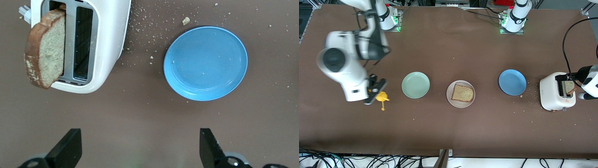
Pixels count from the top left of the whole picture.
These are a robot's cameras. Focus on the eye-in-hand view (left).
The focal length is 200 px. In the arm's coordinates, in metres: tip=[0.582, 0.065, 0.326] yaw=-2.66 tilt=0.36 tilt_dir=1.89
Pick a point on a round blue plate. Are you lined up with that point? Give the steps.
Round blue plate: pixel (205, 63)
Going straight down, the gripper lands at: (157, 21)
Gap right in the picture ≈ 0.119 m
Gap up in the picture ≈ -0.104 m
Picture right, in the arm's axes = (cos(yaw), sin(yaw)) = (cos(-2.66), sin(-2.66)) = (-0.886, -0.463)
Picture up, in the arm's axes = (-sin(yaw), cos(yaw)) = (0.463, -0.886)
Move = gap right · picture right + gap up · picture up = 0.119 · (-0.886, -0.463) + (-0.104) · (0.463, -0.886) = (-0.154, 0.037) m
Target = tip + move = (0.582, 0.065) + (-0.154, 0.037) = (0.428, 0.102) m
Length of the move = √((-0.154)² + 0.037²) = 0.158 m
Lined up (within 0.02 m)? 0.158 ≥ 0.02, so no
